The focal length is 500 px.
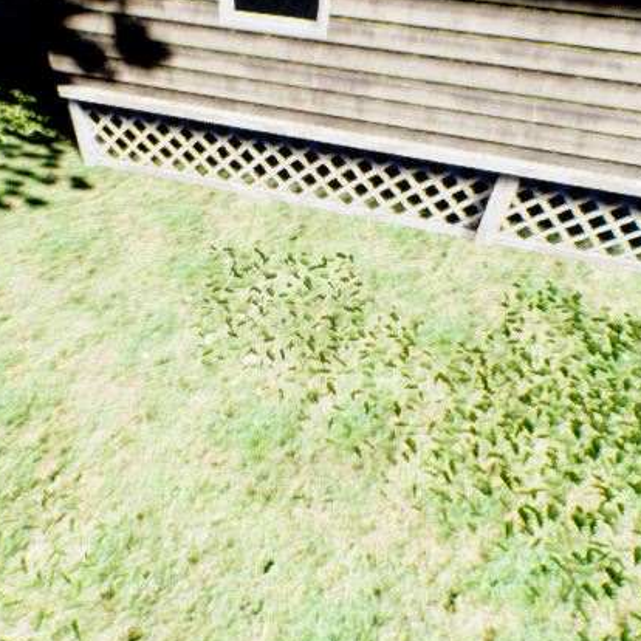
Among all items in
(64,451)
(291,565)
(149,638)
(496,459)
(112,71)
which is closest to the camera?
(149,638)

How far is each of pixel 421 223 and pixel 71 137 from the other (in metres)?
4.93

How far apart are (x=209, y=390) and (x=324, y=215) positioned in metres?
2.65

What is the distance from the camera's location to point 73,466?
3587 mm

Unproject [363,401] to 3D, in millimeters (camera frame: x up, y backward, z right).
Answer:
(-639, -4205, 326)

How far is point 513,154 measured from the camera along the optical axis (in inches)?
190

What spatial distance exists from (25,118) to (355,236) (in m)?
5.13

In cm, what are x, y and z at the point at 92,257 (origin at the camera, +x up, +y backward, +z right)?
(67, -496, -241)

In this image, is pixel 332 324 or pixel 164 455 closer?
pixel 164 455

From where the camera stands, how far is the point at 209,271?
500cm

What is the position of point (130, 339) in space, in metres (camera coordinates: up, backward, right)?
(-0.16, -4.35, -1.71)

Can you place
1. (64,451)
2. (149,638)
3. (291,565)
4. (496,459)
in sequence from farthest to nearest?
1. (496,459)
2. (64,451)
3. (291,565)
4. (149,638)

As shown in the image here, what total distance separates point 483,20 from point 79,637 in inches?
206

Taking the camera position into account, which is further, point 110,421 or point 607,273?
point 607,273

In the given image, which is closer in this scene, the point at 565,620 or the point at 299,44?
the point at 565,620

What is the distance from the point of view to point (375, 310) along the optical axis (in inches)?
192

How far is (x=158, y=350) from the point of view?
4.31m

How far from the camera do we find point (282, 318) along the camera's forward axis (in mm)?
4653

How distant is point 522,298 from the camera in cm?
512

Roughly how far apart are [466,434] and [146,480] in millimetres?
2450

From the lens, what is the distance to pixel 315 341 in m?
4.52

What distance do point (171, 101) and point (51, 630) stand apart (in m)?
4.73

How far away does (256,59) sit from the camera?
15.1ft
